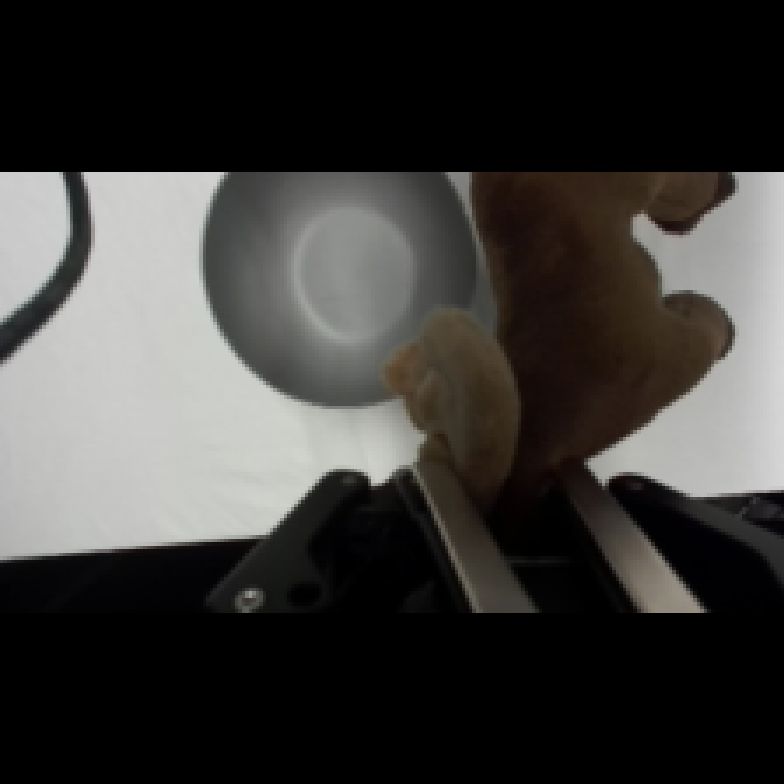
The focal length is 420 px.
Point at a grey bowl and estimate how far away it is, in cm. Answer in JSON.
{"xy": [313, 278], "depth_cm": 32.0}
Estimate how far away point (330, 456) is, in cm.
36.0
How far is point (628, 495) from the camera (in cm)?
10.8
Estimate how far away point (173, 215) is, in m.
0.327
